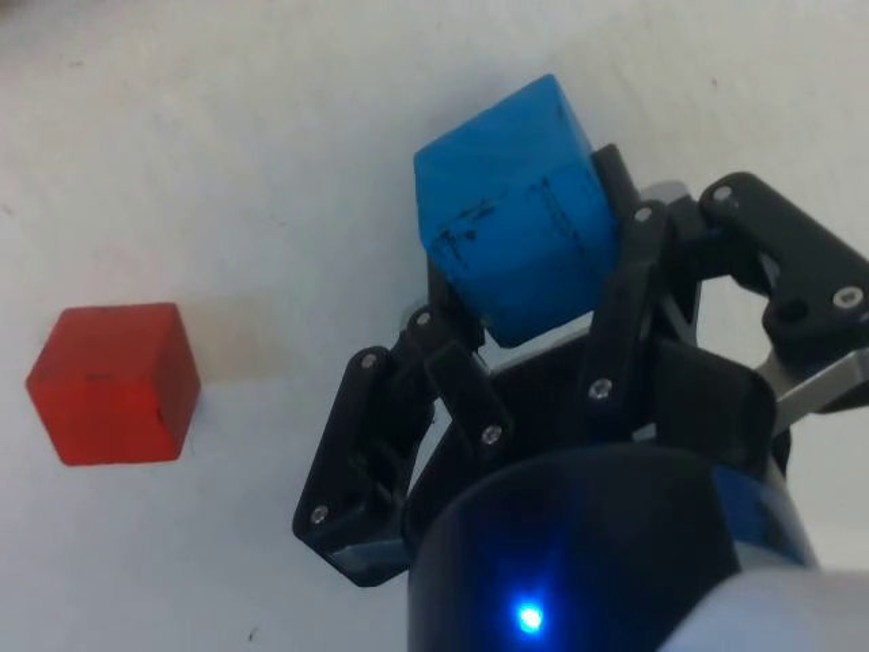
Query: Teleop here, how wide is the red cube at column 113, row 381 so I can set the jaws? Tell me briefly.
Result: I'd put it at 74 mm.
